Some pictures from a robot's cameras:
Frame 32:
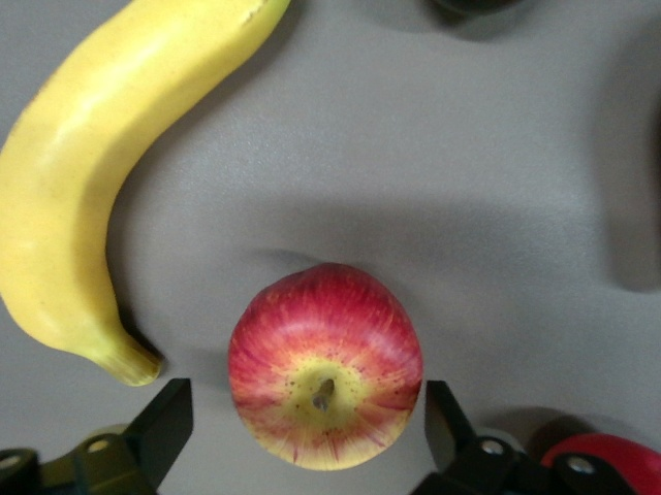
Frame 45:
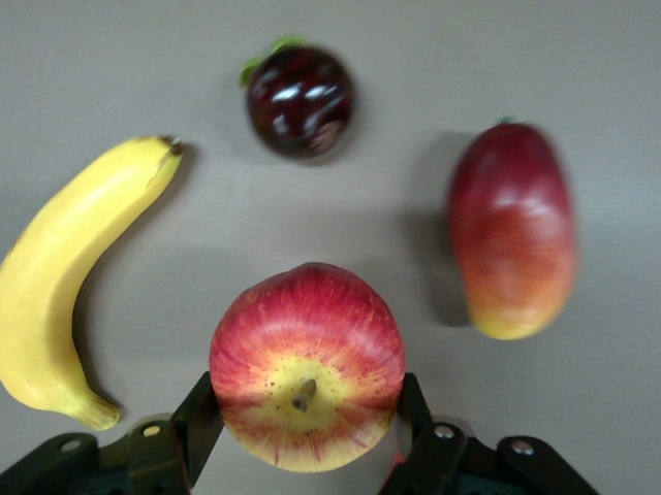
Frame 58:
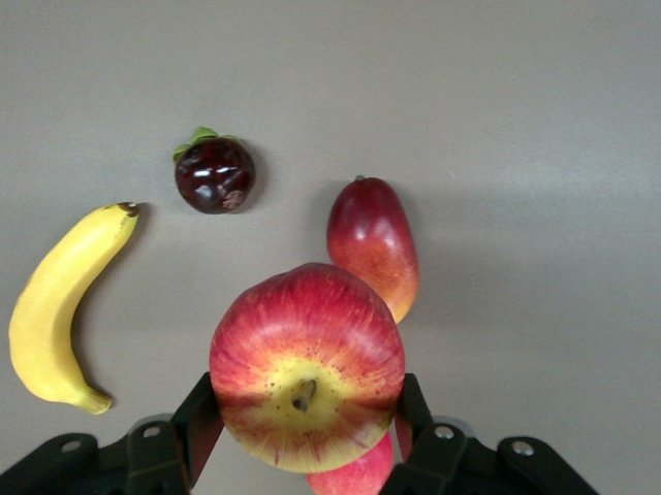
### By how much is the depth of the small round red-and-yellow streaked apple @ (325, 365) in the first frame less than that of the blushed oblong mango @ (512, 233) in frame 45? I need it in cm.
7.4 cm.

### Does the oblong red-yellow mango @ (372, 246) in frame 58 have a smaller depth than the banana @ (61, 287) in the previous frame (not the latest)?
No.

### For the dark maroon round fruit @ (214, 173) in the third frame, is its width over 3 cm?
Yes.

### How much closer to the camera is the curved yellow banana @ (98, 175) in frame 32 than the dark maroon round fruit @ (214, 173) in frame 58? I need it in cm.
13.7 cm.

